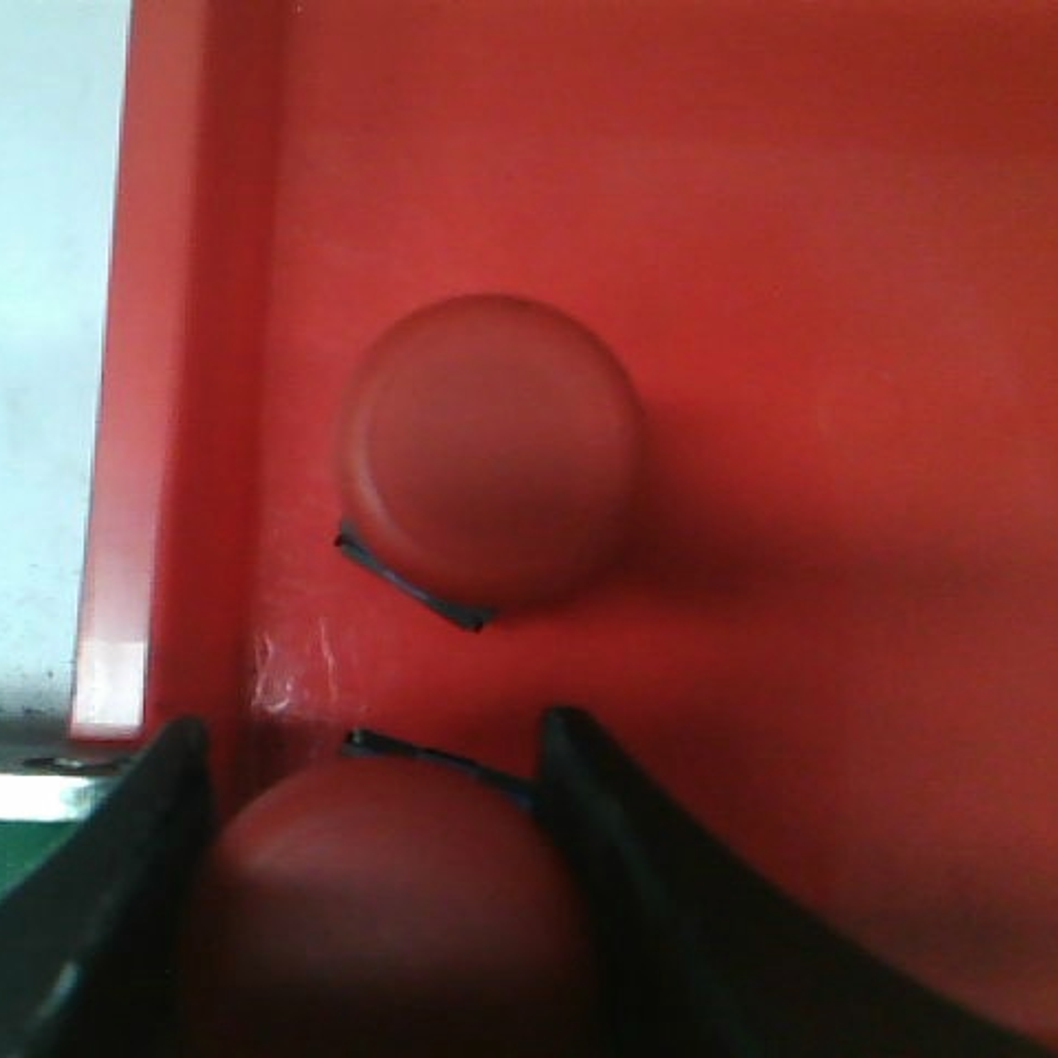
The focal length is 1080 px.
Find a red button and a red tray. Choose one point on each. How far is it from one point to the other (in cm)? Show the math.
Red button: at (492, 417), depth ≈ 13.0 cm
Red tray: at (810, 208), depth ≈ 21.2 cm
Difference in the image plane ≈ 8.5 cm
Depth difference = 21.2 − 13.0 = 8.2 cm
Distance = √(difference in the image plane² + depth difference²) = √(8.5² + 8.2²) = 11.8 cm
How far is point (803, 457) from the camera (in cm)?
20.6
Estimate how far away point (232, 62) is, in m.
0.196
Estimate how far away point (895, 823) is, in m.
0.195
